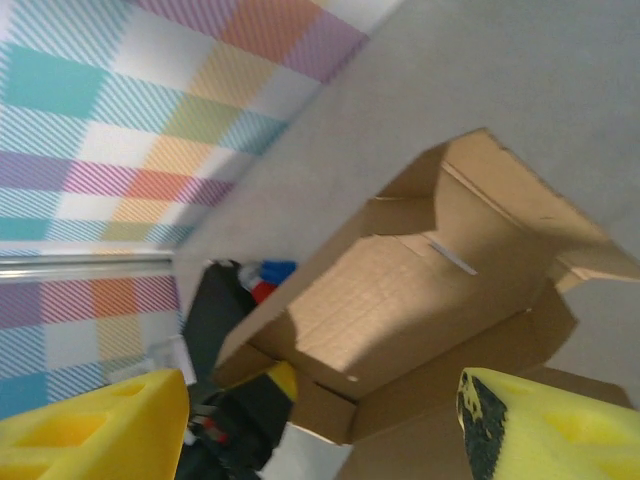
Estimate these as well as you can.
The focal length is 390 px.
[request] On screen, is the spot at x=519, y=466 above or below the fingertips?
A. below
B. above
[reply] A
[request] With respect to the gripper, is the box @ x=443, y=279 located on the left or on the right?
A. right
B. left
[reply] A
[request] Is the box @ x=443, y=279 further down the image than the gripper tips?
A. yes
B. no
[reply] B
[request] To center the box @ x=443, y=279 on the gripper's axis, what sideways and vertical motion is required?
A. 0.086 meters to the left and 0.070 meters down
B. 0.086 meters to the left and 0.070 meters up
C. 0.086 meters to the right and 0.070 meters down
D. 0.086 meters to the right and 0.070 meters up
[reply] C
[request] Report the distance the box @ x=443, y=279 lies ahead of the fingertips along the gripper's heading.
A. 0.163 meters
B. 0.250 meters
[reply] A
